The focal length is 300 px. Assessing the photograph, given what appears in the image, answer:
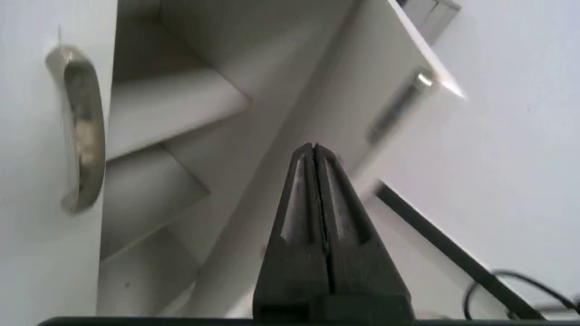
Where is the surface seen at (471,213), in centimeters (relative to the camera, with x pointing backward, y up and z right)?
(-100.8, -16.3, 64.3)

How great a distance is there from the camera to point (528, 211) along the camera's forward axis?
100.5 centimetres

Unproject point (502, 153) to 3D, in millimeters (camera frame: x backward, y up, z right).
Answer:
(-1006, 45, 752)

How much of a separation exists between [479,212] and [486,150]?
215mm

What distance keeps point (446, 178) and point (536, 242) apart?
0.39 m

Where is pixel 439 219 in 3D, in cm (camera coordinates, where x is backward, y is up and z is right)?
(-104.6, -19.2, 54.8)

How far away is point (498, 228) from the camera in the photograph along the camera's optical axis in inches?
40.51

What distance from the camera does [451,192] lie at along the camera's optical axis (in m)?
1.01

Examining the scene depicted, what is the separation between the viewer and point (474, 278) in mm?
1062

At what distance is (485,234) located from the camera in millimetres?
1018

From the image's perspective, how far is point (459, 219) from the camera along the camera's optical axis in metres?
1.02

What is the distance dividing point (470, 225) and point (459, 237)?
5.9cm

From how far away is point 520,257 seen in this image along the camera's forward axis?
100.7cm

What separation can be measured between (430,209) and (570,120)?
0.49m

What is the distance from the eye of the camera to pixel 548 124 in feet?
2.98

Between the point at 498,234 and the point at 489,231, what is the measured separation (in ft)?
0.12

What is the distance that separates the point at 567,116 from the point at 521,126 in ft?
0.38

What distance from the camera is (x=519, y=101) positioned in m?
0.93
